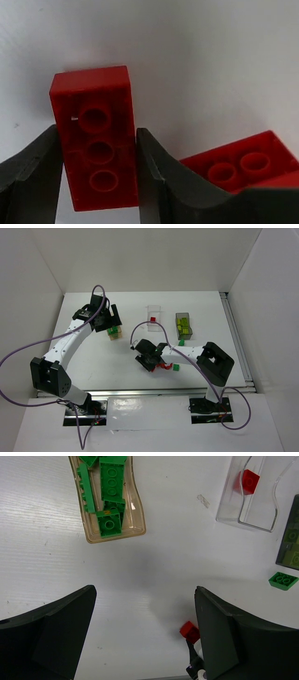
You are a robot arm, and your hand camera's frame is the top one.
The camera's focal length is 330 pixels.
which farther the red brick at (95, 138) or point (87, 205): Point (87, 205)
distance the red brick at (95, 138) to point (107, 148): 0.9 centimetres
relative depth point (1, 130) wrt point (157, 205): 7.8 centimetres
shallower of point (73, 77) and point (222, 94): Point (73, 77)
point (216, 21) depth estimate: 14.0 centimetres
depth reading for point (107, 148): 13.9 centimetres
